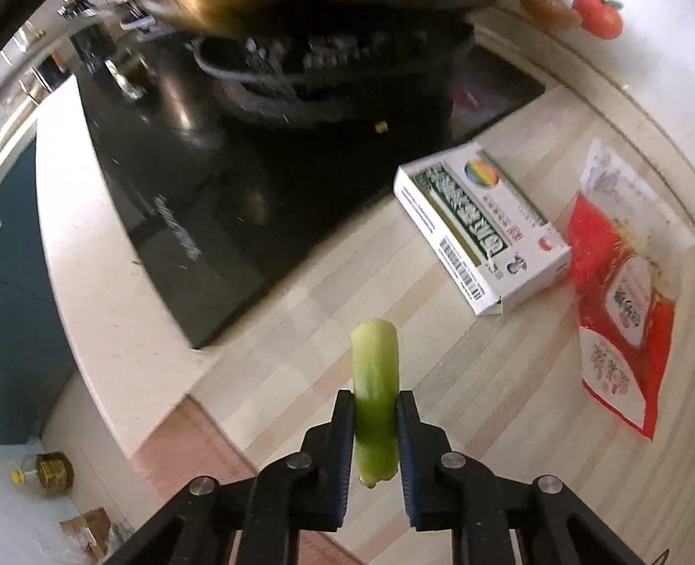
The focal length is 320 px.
[request] Depth reading at the green stalk at (376, 384)? Report lengths in inches. Just the number.
[reply] 4.4
[request] Depth reading at the box at (480, 234)? Report lengths in inches. Just the number.
[reply] 7.1
[request] Depth reading at the surface at (496, 71)? Report lengths in inches. Just the number.
[reply] 11.2
[request] Depth reading at the surface at (110, 287)? Report lengths in inches. Just the number.
[reply] 8.0
[request] Depth reading at the counter at (474, 379)? Report lengths in inches. Just the number.
[reply] 6.8
[request] Depth reading at the surface at (284, 167)? Report lengths in inches. Just the number.
[reply] 8.9
[request] Work out how far the green stalk at (376, 384) is from the counter at (474, 379). Report lengths in inches. Just the number.
[reply] 3.6
